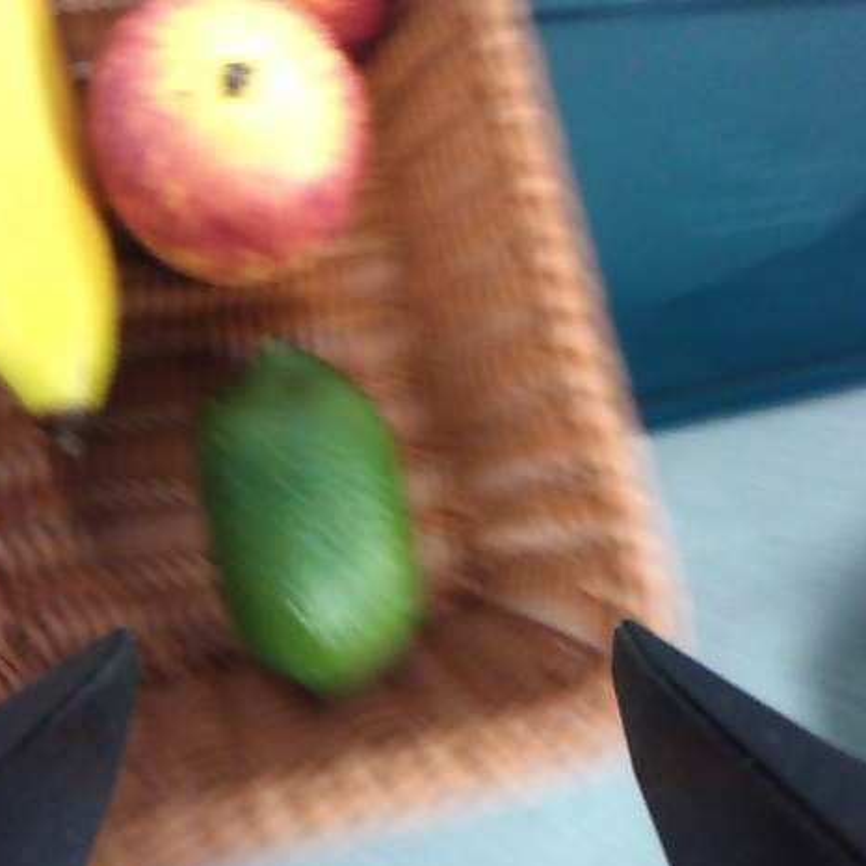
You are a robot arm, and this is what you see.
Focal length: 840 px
With the apple and the banana compared, the object at the smaller distance from the fingertips is the apple.
With the basket near x=513, y=467 as the reference, the avocado lies to the left in the picture.
The banana is the target; the vertical direction the basket near x=513, y=467 needs to travel in the image is up.
